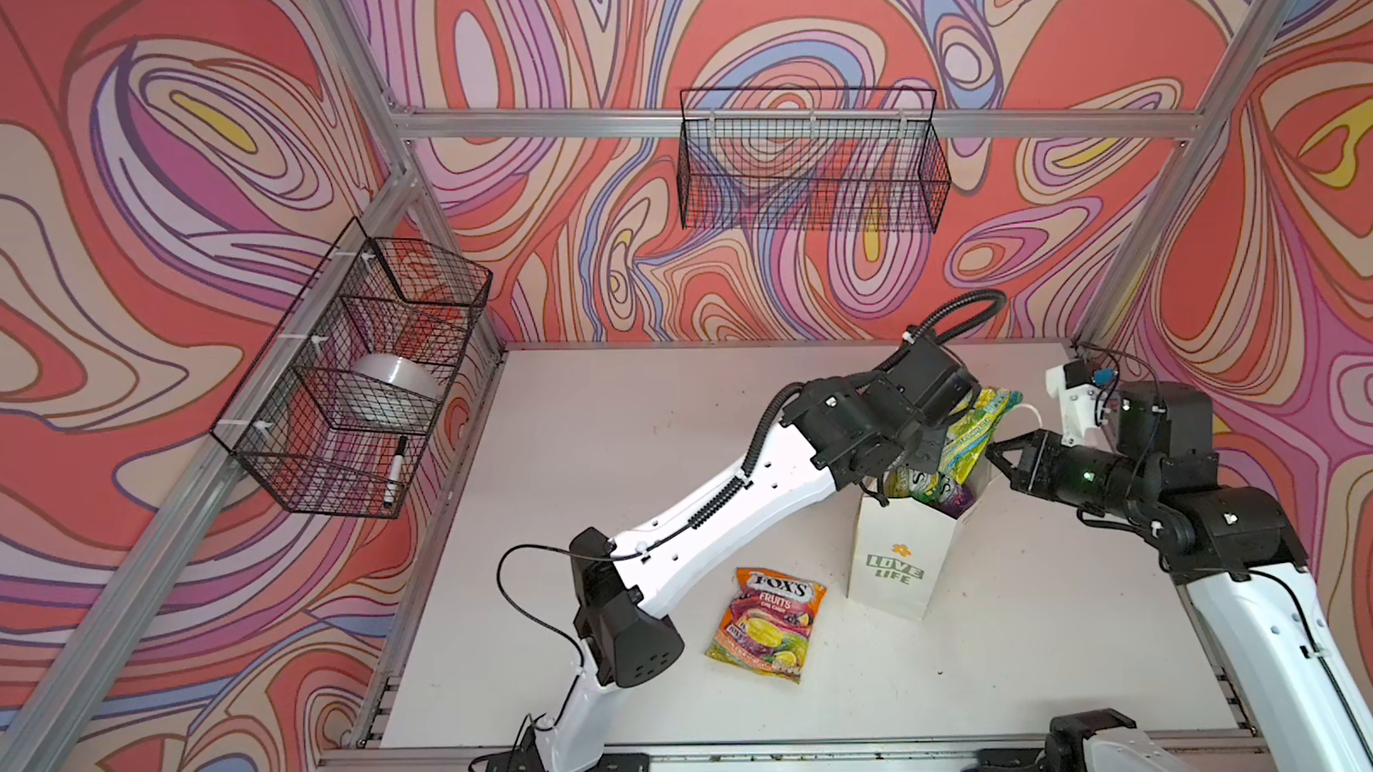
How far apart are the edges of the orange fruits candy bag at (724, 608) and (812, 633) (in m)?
0.125
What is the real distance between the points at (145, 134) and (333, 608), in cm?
56.2
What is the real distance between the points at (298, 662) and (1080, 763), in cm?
89.6
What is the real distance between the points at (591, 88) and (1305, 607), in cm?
99.6
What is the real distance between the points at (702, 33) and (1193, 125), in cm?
74.1
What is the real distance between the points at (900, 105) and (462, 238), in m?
0.756
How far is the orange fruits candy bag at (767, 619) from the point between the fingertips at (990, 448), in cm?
37.9
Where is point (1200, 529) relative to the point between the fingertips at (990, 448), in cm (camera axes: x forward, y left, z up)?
-25.4, -6.2, -4.1
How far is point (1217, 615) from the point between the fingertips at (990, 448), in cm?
28.5
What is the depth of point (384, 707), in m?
0.824
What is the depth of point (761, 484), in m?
0.481
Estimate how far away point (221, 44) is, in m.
0.644
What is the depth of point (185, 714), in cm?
59.2
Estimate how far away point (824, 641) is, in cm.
86.1
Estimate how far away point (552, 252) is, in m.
1.116
